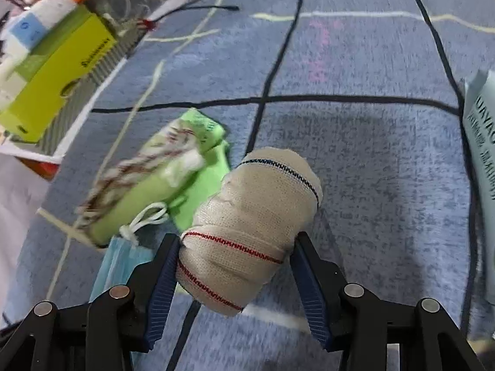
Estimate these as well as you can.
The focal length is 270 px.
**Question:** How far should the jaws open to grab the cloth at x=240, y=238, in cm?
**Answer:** 4.1 centimeters wide.

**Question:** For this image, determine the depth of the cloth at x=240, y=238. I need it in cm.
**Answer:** Looks like 10.2 centimeters.

